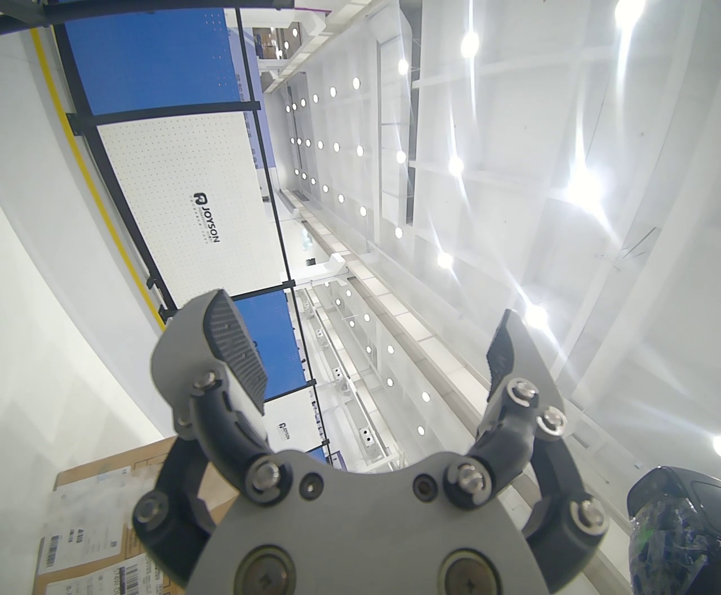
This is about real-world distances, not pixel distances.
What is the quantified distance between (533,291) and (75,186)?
16.727 ft

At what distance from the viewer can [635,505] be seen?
1.321ft

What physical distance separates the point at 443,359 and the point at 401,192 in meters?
3.665

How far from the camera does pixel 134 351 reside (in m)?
1.754

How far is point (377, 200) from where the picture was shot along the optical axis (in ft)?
21.812

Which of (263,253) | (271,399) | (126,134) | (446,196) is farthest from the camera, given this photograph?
(446,196)

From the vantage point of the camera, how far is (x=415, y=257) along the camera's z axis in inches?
242.30

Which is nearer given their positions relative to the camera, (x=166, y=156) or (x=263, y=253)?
(x=166, y=156)

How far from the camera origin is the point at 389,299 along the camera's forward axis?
6929 mm

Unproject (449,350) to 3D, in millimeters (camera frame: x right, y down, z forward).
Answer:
(1715, 1110, 5628)

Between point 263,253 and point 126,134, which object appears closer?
point 126,134

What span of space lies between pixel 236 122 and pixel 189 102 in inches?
12.23

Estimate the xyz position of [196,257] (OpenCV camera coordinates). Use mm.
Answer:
(-1362, -322, 2110)

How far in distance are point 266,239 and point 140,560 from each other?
7.472 feet

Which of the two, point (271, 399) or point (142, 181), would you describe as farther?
point (271, 399)

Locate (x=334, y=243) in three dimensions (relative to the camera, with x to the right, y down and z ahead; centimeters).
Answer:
(-100.6, -172.2, 853.6)

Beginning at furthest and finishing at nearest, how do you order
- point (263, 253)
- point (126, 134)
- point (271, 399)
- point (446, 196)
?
1. point (446, 196)
2. point (271, 399)
3. point (263, 253)
4. point (126, 134)

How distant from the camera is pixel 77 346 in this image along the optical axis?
41.1 cm

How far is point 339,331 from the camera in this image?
8.217 m

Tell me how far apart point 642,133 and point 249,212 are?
390.1 cm

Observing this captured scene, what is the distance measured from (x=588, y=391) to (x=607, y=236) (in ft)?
7.042

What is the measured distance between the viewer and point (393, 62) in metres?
4.764

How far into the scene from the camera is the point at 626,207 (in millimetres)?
2815
